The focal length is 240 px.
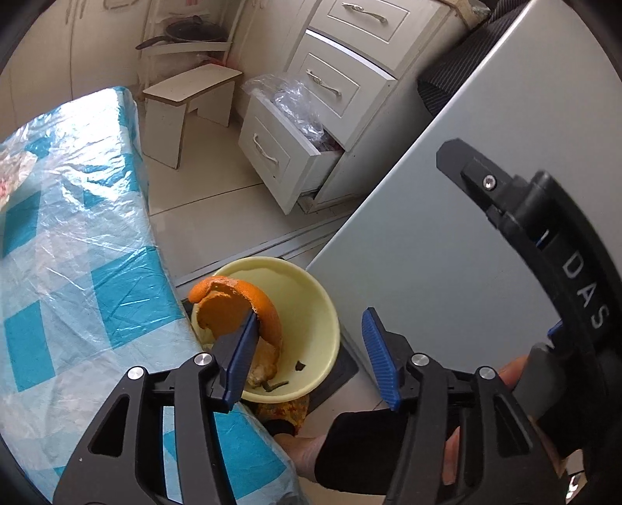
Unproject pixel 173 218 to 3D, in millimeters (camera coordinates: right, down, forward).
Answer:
(-387, -97, 605)

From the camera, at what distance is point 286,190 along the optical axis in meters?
0.614

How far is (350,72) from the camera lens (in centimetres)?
42.8

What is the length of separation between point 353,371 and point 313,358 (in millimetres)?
259

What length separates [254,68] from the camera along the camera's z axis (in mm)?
657

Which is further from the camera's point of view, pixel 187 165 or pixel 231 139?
pixel 231 139

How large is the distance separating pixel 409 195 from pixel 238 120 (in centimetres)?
84.3

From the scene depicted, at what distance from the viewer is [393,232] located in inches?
14.17

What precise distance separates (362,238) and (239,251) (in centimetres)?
37.0

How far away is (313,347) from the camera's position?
40.0 cm

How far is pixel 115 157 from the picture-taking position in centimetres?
15.6

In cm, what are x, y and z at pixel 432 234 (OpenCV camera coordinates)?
(17.5, -2.6, 31.0)

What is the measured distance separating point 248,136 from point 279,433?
2.510ft

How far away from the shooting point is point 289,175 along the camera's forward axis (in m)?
0.581

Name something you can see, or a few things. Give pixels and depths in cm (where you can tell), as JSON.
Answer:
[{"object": "yellow bowl", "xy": [271, 261], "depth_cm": 37.1}, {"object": "curved orange peel", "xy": [237, 306]}]

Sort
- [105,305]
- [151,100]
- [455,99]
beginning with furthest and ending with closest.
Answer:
[151,100] > [455,99] > [105,305]

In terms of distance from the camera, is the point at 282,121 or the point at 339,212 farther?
the point at 339,212

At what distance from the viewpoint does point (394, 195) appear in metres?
0.332
